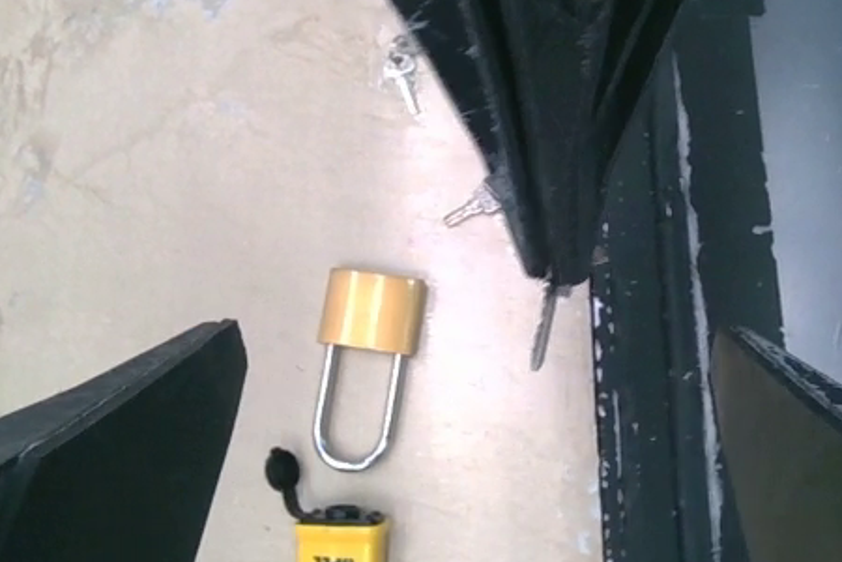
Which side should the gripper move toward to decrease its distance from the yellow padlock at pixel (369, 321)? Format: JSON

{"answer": "left"}

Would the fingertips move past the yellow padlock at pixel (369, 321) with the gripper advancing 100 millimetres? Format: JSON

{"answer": false}

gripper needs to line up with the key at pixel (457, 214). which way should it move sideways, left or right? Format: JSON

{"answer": "left"}

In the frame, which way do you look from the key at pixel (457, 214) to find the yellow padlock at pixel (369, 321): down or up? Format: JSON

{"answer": "down"}

